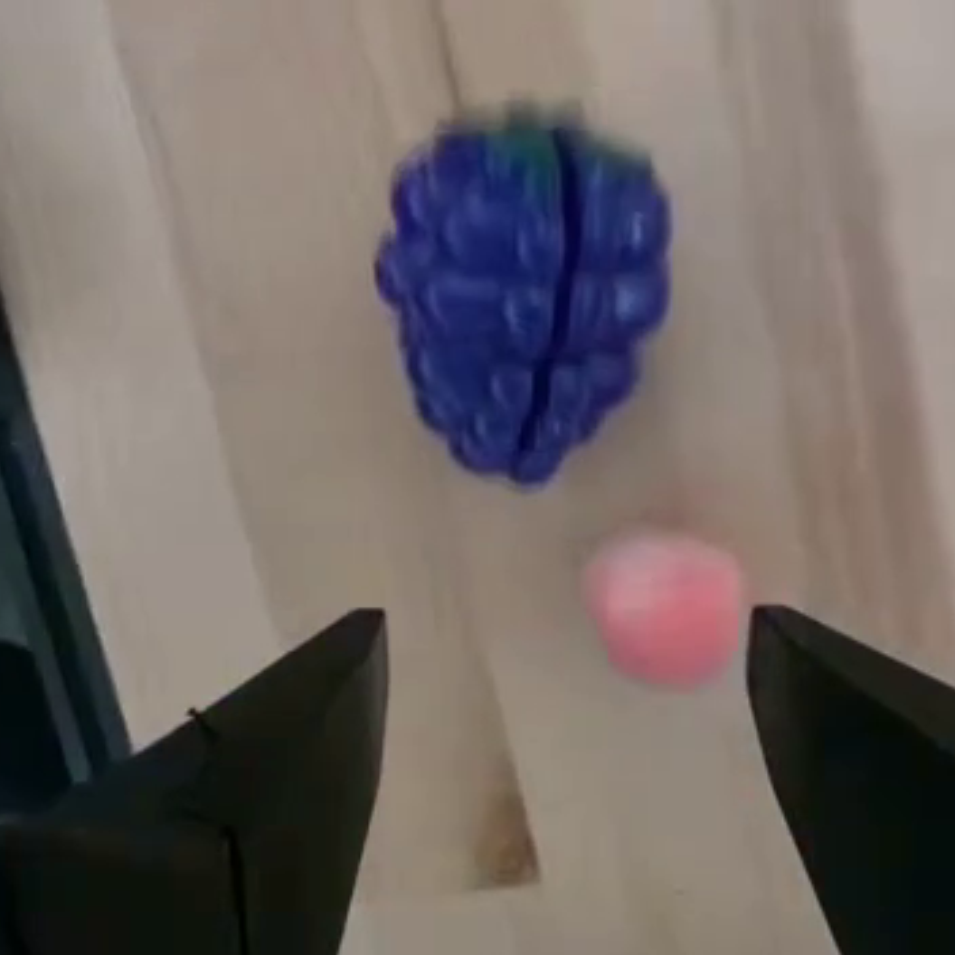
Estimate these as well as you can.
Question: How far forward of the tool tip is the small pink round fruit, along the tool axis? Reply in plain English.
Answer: Estimated 0.06 meters.

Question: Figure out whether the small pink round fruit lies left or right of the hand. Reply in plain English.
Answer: Right, that's it.

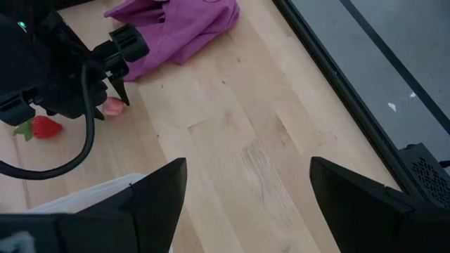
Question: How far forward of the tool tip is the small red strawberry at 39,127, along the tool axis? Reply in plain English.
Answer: Estimated 0.20 meters.

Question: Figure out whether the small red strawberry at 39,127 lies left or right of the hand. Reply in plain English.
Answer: Left, that's it.

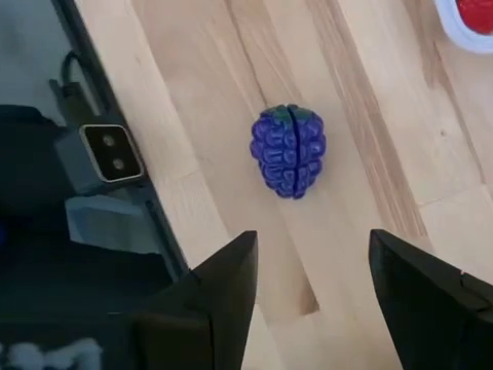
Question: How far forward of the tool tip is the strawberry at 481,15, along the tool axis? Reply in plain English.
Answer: Estimated 0.12 meters.

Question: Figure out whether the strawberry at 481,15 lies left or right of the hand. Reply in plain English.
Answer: Right, that's it.

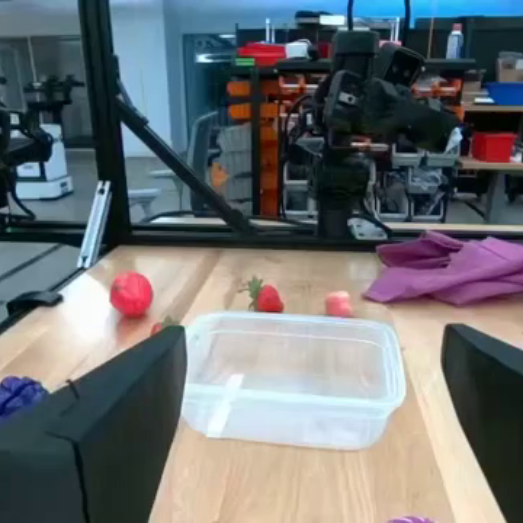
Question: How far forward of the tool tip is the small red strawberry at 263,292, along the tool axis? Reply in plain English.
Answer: Estimated 0.41 meters.

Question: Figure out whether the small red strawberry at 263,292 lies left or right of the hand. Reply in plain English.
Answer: Left, that's it.

